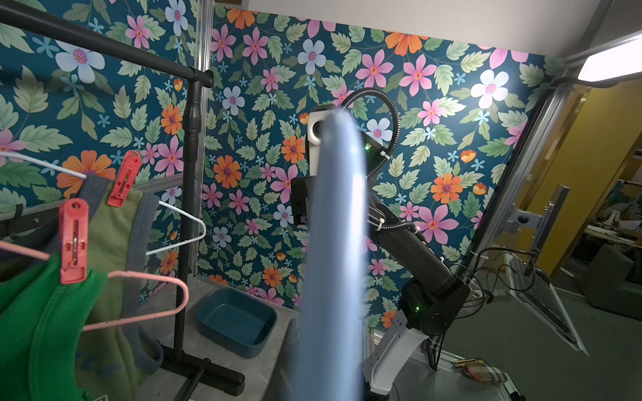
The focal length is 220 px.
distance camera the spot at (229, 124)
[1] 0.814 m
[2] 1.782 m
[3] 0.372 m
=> [1] 0.814 m
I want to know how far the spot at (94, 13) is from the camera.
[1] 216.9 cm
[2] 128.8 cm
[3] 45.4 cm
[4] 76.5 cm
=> [3] 45.4 cm
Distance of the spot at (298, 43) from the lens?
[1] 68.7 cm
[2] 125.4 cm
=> [1] 68.7 cm
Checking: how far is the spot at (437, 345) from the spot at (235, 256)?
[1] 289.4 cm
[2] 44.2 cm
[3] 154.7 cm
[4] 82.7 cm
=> [4] 82.7 cm
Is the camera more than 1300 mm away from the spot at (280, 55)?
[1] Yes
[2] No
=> [2] No
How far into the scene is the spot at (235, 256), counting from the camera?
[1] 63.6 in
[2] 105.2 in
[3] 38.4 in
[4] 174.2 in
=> [3] 38.4 in
